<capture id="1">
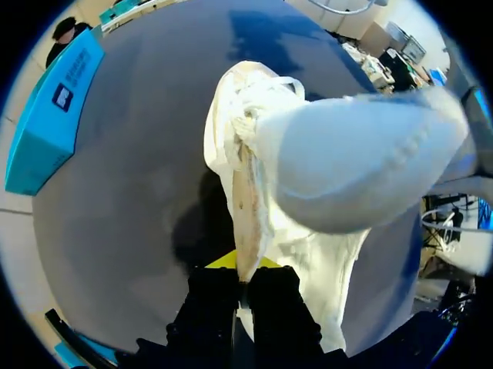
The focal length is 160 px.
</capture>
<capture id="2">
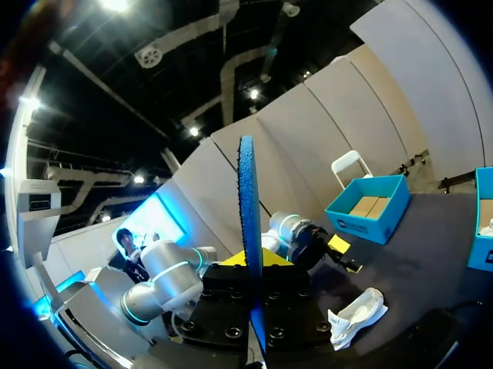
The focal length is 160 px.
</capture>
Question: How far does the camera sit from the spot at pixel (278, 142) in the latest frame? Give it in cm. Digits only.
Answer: 202.9

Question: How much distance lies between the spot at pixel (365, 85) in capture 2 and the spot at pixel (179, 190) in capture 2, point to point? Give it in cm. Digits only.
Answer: 289.8

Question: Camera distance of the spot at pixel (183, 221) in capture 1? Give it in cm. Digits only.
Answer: 17.1

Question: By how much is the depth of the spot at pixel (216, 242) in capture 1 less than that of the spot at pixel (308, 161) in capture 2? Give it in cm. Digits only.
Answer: 185.9

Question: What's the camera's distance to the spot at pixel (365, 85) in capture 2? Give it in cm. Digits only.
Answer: 150.2

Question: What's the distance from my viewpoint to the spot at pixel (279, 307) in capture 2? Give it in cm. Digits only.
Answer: 6.1

